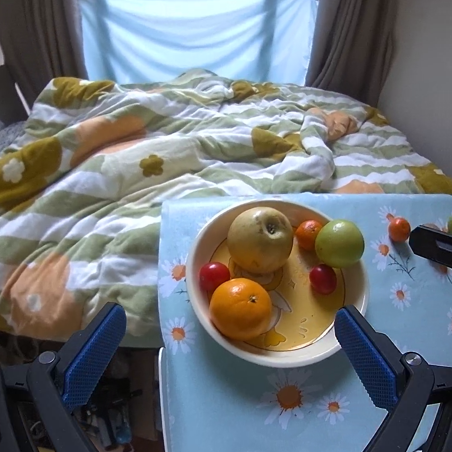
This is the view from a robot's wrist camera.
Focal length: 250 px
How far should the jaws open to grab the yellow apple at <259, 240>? Approximately 7.0 cm.
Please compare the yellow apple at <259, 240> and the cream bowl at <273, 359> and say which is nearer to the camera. The cream bowl.
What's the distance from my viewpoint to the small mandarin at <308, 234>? Approximately 28.4 cm.
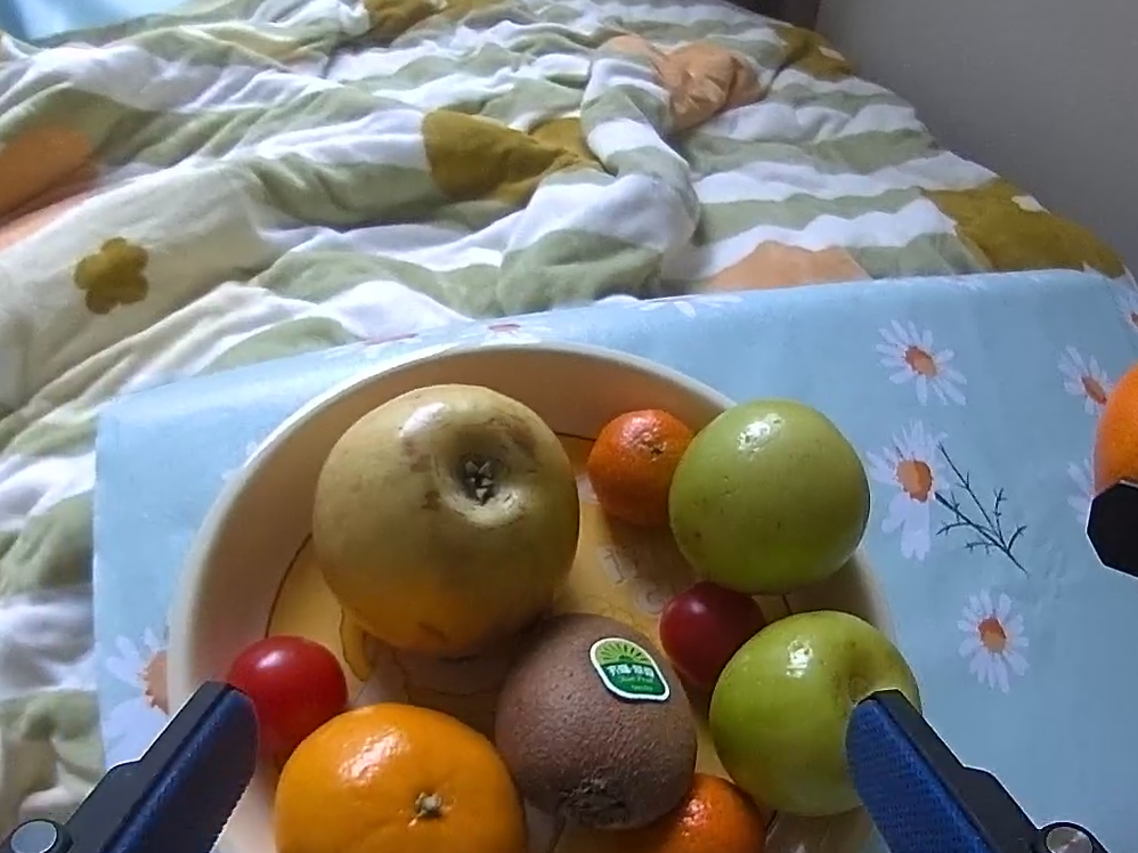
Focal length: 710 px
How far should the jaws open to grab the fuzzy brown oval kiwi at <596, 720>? Approximately 4.3 cm.
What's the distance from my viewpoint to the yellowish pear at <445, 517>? Approximately 15.6 cm.
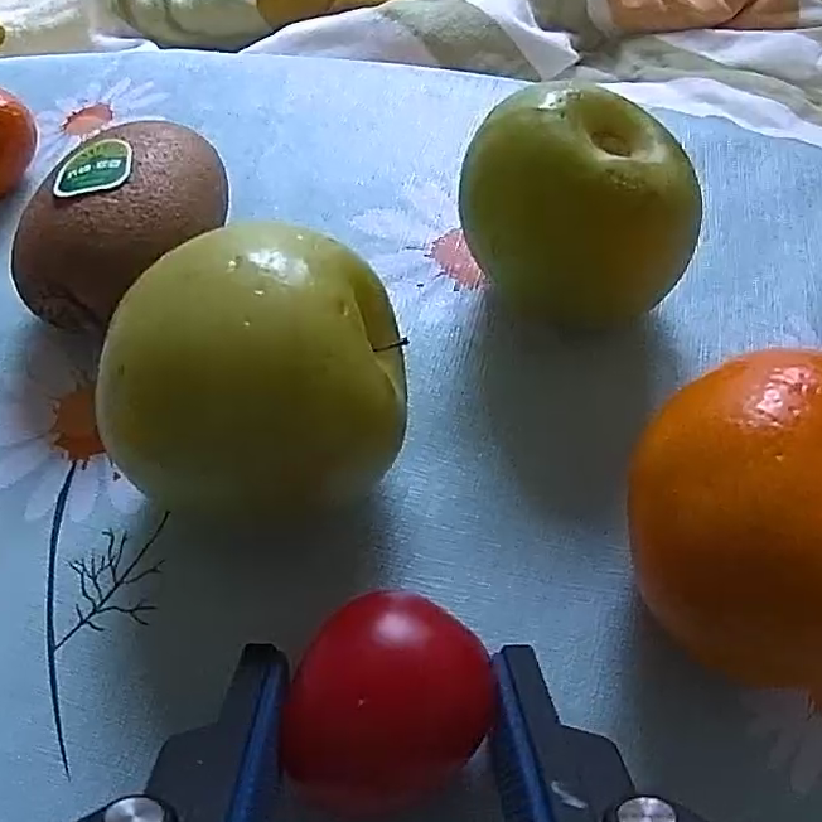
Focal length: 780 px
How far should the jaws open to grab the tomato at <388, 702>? Approximately 3.0 cm.
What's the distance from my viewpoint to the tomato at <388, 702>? Approximately 10.6 cm.
